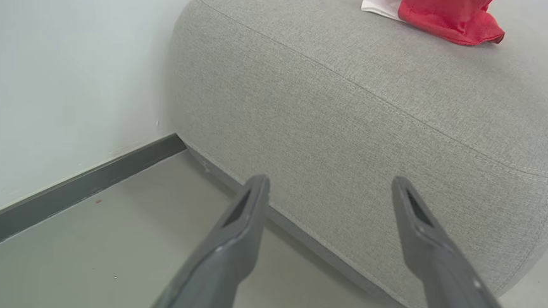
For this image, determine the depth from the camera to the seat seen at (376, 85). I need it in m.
About 0.325 metres from the camera.
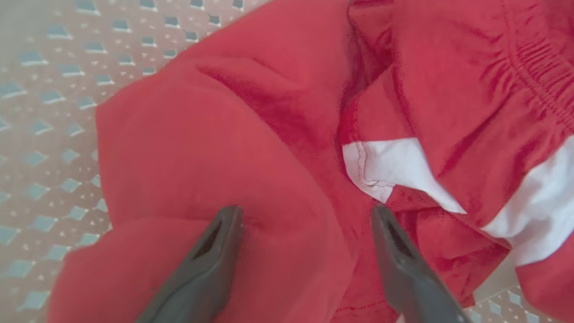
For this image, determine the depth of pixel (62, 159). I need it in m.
About 0.146 metres from the camera.
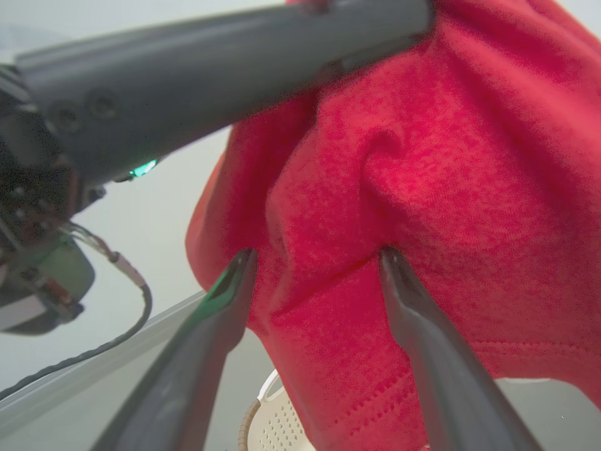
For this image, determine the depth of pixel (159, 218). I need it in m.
About 0.554 metres from the camera.
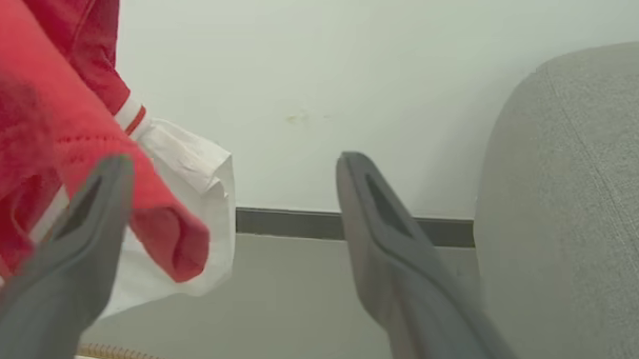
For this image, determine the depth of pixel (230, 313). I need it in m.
About 0.713 metres from the camera.
